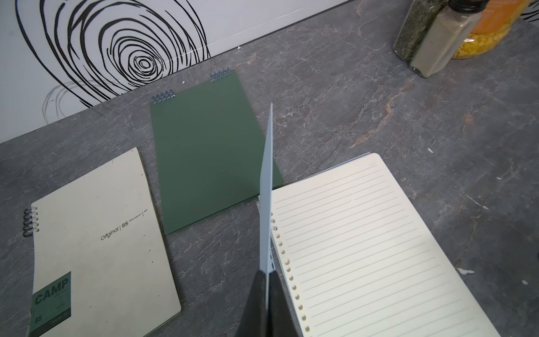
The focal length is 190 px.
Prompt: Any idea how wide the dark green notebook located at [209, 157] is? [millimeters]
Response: It's about 188 millimeters across.

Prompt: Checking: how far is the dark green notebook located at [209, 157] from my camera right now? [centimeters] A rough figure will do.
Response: Around 32 centimeters.

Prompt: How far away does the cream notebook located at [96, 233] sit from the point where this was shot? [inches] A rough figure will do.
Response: The camera is 11 inches from the cream notebook located at [96, 233].

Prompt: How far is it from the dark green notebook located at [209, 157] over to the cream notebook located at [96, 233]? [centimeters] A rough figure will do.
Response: approx 20 centimeters

